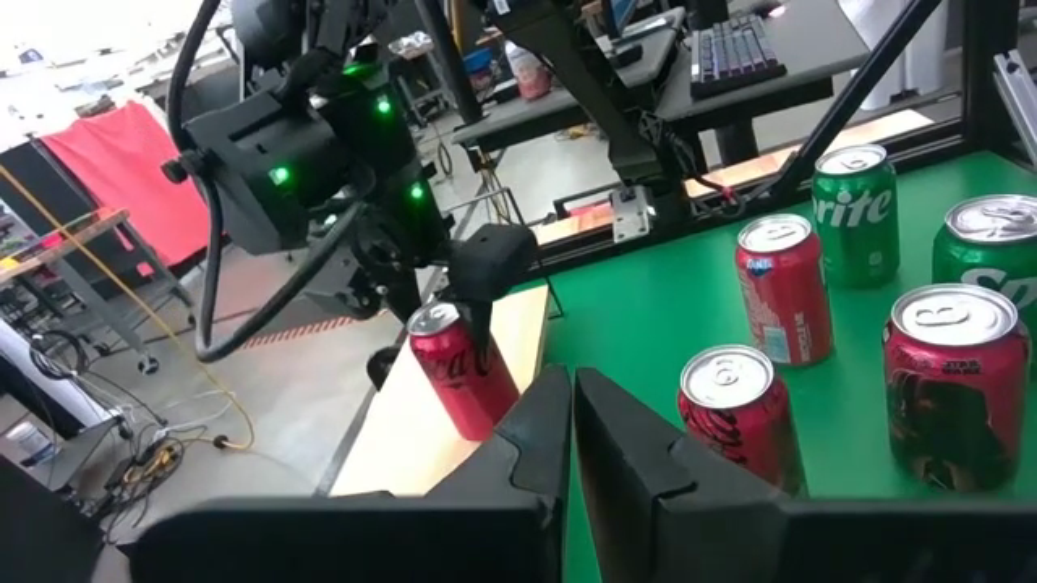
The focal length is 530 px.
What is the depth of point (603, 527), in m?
0.081
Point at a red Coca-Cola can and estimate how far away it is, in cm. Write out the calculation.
Pixel: (465, 371)
Edges: (433, 384), (496, 348)
Apparent size = sqrt((496 - 433)^2 + (384 - 348)^2) = 73 px
Actual size: about 5.8 cm
Depth = focal length * actual size / apparent size = 530 * 5.8 / 73 = 42.1 cm
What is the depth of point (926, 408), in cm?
29.9
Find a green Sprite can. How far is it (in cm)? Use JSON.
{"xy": [854, 177], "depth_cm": 44.9}
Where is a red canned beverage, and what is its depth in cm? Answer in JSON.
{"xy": [733, 397], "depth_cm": 30.2}
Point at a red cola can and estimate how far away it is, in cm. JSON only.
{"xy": [956, 340], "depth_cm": 27.5}
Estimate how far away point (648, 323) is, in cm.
59.0
